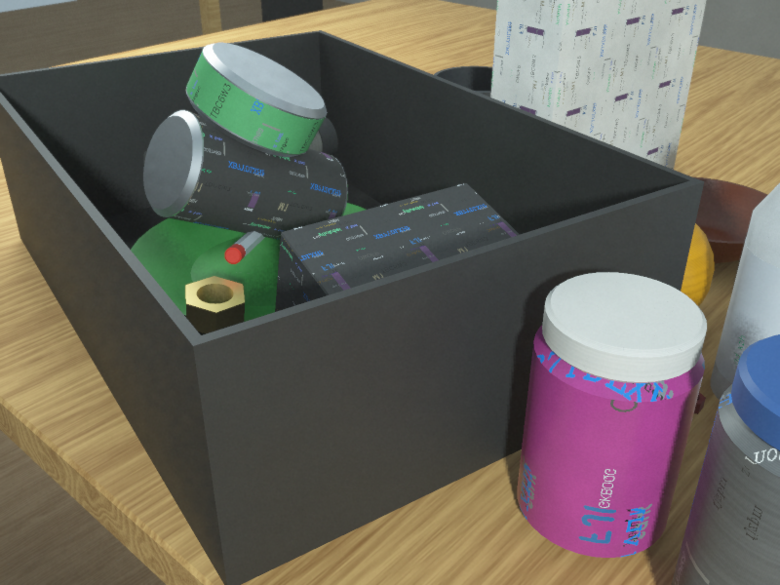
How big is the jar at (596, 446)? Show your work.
Real size ≈ 11.8 cm
Endpoints: (571, 550), (638, 276)
Apparent size = √((638 − 571)² + (550 − 276)²) = 282 px
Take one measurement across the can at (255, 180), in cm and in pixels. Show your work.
Real size ≈ 13.2 cm
Endpoints: (145, 158), (346, 198)
Apparent size = √((346 − 145)² + (198 − 158)²) = 205 px
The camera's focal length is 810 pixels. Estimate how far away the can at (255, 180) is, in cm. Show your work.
Depth = focal length × real size ÷ apparent size = 810 × 13.2 ÷ 205 = 52.2 cm
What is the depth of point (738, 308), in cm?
41.4
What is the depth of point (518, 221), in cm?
51.4
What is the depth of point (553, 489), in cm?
33.3
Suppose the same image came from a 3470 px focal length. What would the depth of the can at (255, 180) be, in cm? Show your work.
Depth = focal length × real size ÷ apparent size = 3470 × 13.2 ÷ 205 = 223.4 cm
